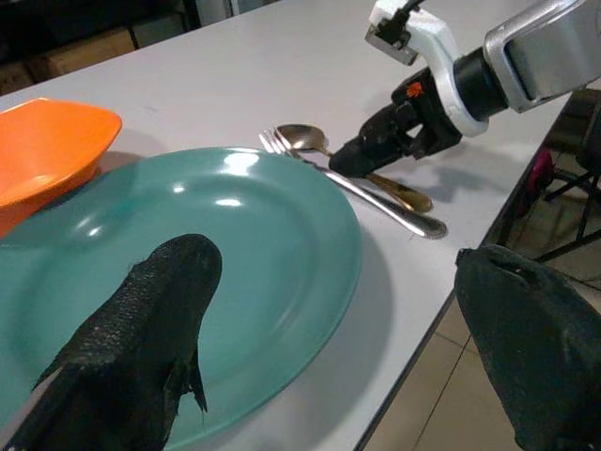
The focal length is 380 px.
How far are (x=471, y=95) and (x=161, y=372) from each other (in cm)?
24.0

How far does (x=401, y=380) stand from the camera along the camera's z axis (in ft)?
0.646

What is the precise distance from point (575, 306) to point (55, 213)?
0.294 meters

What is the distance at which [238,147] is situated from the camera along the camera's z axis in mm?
293

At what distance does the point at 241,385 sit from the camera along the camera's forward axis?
17.0cm

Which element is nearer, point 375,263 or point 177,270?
point 177,270

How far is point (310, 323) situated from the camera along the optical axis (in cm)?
18.8

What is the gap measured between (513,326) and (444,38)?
21.9 centimetres

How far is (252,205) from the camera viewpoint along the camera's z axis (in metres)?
0.276

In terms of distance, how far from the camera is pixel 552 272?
0.078 meters

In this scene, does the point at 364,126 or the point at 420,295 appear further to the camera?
the point at 364,126

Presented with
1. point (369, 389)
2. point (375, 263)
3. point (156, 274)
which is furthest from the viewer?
point (375, 263)

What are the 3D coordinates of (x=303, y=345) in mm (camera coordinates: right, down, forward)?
(1, 54, 176)

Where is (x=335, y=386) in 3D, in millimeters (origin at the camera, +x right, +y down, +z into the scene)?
(17, 77, 187)

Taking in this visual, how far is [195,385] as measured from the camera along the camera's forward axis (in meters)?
0.085

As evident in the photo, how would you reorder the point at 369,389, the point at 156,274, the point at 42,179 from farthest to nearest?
the point at 42,179 → the point at 369,389 → the point at 156,274

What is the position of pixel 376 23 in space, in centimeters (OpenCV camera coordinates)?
(4.8, -13.1, 24.0)

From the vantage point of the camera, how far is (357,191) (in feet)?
0.968

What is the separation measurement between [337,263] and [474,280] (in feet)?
0.395

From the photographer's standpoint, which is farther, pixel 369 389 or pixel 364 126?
pixel 364 126

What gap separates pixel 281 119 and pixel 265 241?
0.641ft

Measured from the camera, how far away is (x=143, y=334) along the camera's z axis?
0.061m
